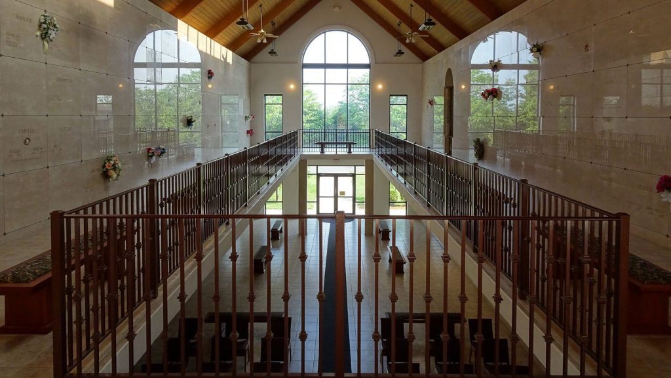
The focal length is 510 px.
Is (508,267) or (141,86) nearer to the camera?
(508,267)

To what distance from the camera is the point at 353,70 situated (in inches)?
813

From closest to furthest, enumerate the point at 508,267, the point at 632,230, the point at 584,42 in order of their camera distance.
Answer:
the point at 508,267, the point at 632,230, the point at 584,42

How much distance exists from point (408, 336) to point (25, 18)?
5.63m

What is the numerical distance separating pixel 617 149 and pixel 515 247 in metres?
4.18

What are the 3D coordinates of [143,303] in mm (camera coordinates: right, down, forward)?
(-1586, 943, 4227)

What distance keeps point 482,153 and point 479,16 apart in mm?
3359

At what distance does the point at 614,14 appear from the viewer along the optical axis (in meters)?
6.59

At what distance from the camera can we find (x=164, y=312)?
10.4 feet

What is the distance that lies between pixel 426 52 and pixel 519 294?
1579cm

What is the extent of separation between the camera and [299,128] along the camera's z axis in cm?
1992

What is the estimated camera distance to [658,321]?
3.80 meters

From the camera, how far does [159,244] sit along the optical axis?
15.6 ft

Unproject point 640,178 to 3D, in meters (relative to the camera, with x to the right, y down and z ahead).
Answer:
(3.56, -0.13, 5.98)

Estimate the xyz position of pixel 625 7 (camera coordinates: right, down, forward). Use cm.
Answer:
(358, -224, 632)

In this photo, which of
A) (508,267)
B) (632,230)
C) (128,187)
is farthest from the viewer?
(128,187)

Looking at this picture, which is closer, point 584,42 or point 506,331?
point 584,42

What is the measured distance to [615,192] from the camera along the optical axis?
6.52 meters

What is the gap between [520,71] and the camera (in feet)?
32.5

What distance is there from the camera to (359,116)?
68.9 ft

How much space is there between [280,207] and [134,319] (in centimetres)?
1774

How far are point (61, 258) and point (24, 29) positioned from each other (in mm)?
4148

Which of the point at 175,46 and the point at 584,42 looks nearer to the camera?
the point at 584,42
